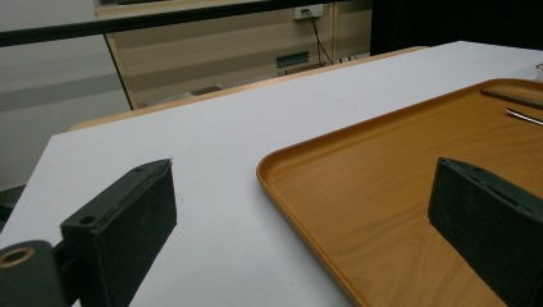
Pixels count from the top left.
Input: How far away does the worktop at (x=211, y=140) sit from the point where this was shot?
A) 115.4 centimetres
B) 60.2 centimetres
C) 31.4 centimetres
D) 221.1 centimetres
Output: C)
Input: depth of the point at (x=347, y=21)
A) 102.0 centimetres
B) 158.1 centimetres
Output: B)
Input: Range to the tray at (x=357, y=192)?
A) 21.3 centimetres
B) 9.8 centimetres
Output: A)
